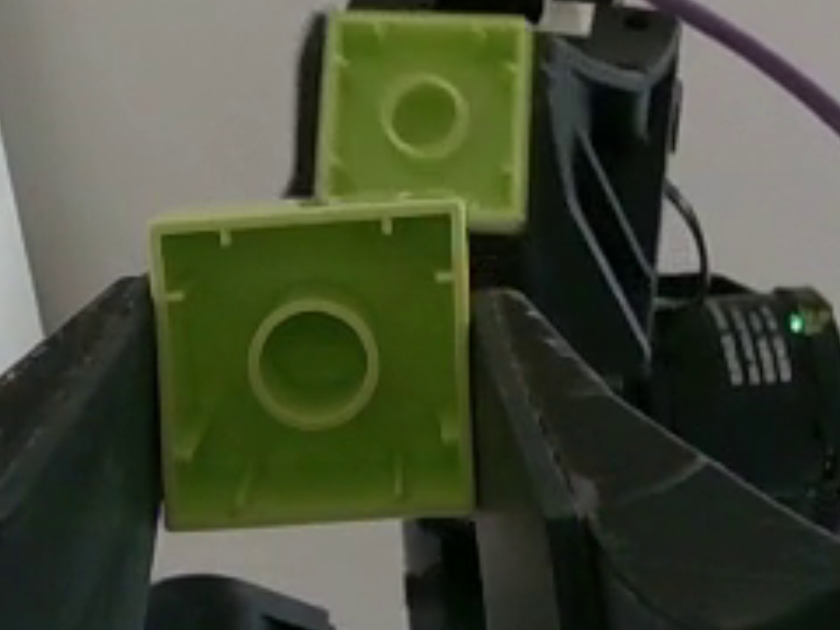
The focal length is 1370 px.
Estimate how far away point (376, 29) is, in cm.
22.3
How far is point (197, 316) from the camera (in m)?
0.14
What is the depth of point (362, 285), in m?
0.14
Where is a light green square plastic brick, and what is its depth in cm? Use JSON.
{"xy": [309, 320], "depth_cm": 13.7}
